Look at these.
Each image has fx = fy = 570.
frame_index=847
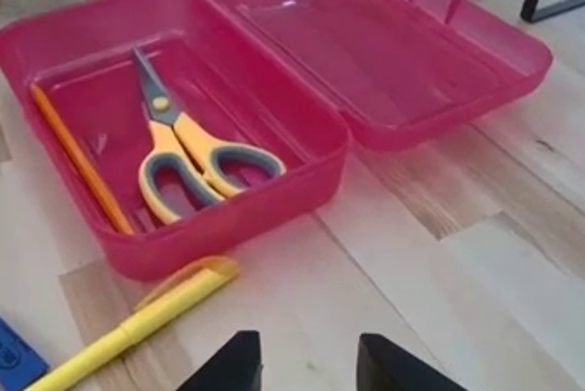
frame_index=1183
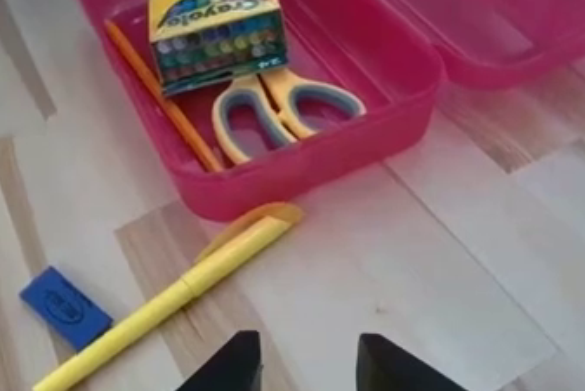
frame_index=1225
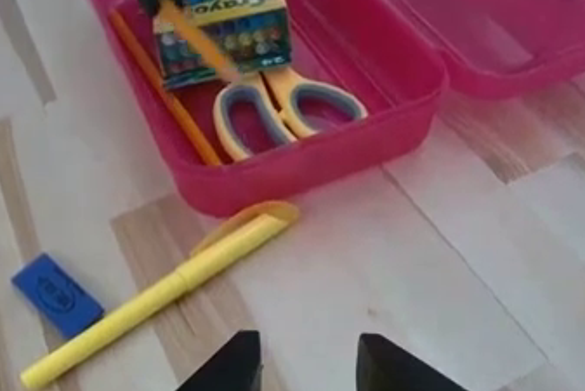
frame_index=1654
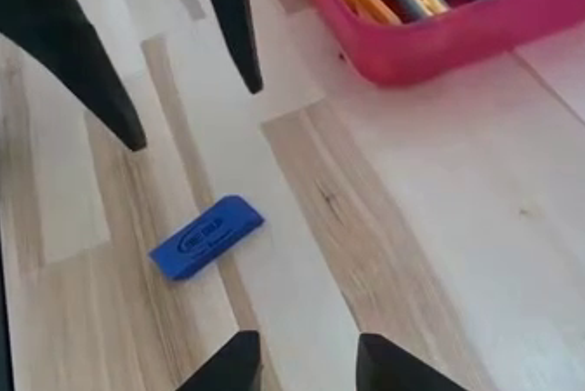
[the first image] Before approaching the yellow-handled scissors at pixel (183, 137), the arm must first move 50 millimeters to the left and 7 millimeters up.
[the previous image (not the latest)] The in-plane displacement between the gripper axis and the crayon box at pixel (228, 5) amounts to 23 millimeters to the left and 76 millimeters up.
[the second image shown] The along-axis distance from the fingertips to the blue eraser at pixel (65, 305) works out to 127 millimeters.
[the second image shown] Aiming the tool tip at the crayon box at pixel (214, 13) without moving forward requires 31 millimeters to the left and 72 millimeters up.
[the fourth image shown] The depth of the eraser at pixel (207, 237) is 252 millimeters.
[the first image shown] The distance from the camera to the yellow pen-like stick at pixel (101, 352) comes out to 242 millimeters.
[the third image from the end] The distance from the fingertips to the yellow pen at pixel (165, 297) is 139 millimeters.
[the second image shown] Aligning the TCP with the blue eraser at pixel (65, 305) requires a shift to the left.
